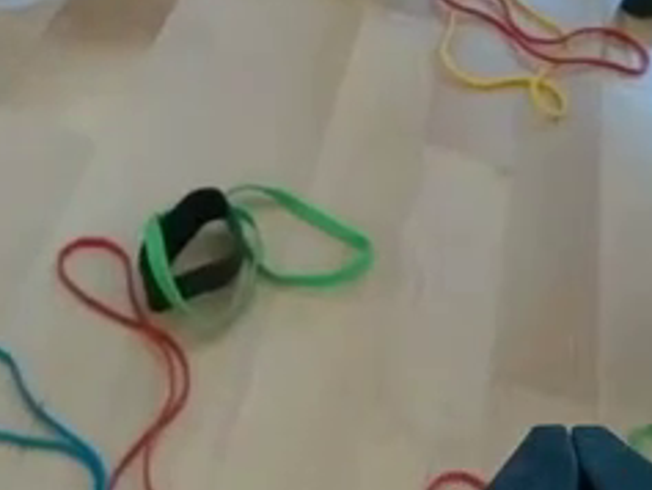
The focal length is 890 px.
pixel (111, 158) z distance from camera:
408 millimetres
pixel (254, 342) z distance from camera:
357 millimetres
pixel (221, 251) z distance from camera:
379 millimetres
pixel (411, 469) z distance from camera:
331 millimetres
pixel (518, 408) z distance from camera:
355 millimetres
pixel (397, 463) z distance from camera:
331 millimetres
